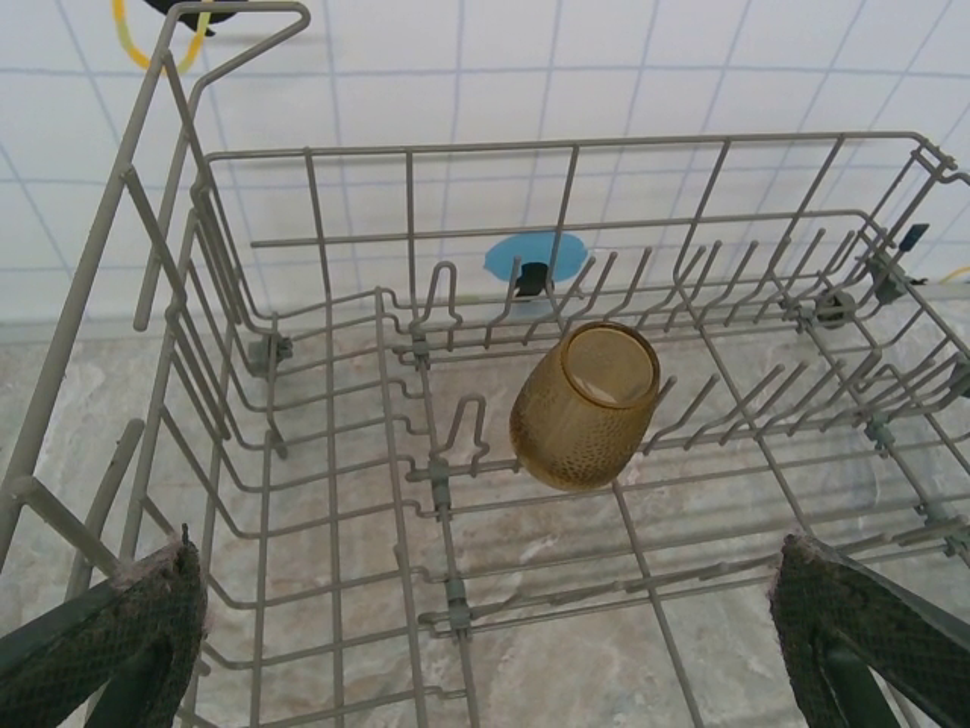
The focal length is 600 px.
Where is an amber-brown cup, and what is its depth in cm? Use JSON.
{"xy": [585, 405], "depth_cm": 27.7}
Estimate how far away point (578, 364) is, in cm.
29.5
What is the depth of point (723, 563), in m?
0.36
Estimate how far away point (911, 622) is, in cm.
6.6
